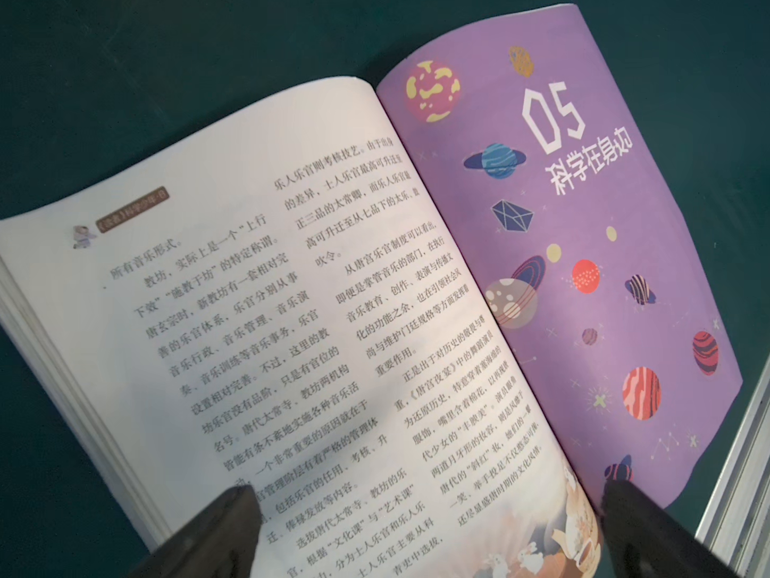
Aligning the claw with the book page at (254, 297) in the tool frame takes 0.071 meters left and 0.015 meters up.
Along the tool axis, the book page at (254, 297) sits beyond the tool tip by 0.059 meters.
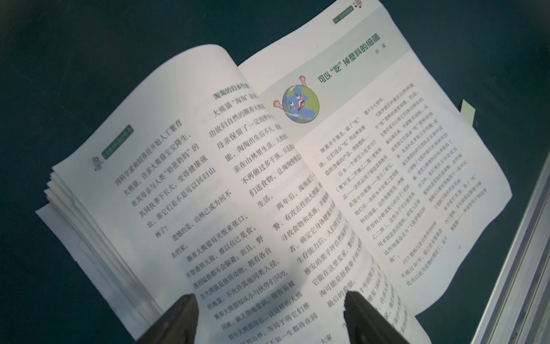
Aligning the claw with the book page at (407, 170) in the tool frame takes 0.129 meters right and 0.011 meters up.
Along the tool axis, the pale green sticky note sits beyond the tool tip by 0.147 meters.
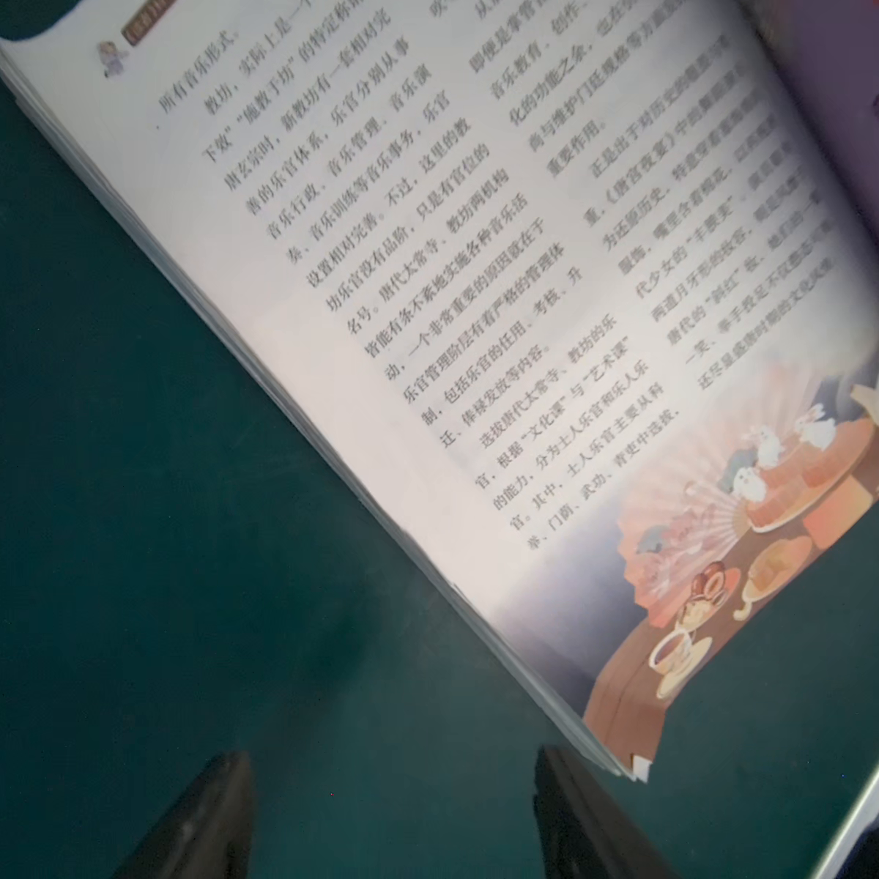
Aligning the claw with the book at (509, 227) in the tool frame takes 0.032 meters right and 0.079 meters up.
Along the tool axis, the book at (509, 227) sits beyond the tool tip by 0.089 meters.
